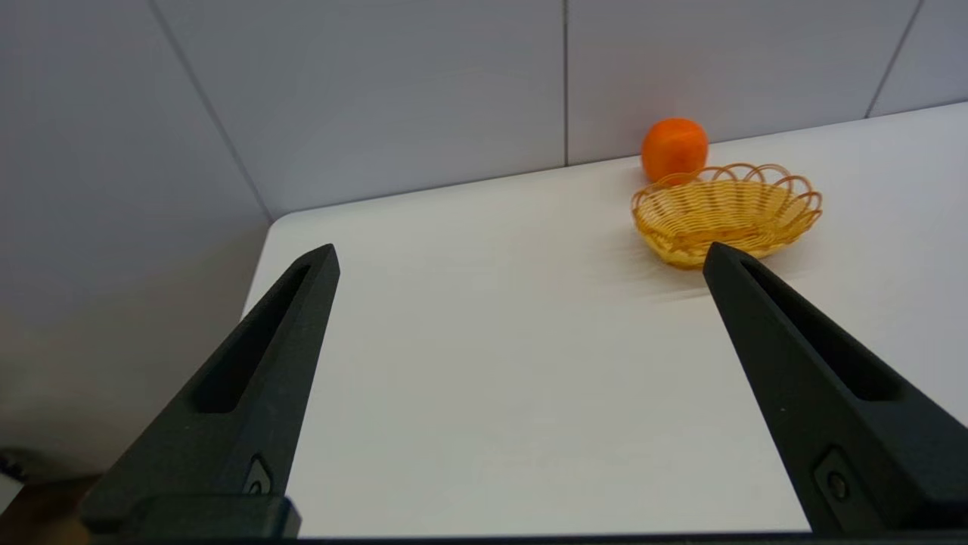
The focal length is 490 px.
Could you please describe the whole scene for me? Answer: A white table stands against pale, panelled walls, with a yellow woven basket and a round orange item towards the back right. Two dark gripper fingers reach in from the lower left and lower right. The rest of the tabletop in view is empty.
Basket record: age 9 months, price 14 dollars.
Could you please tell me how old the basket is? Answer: 9 months
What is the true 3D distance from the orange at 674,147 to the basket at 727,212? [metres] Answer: 0.092
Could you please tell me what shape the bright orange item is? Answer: Roughly round, like a ball.
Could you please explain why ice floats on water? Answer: Ice floats because it is less dense than liquid water.
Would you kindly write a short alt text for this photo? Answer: A robot gripper faces a white table holding a woven basket and a round orange item.
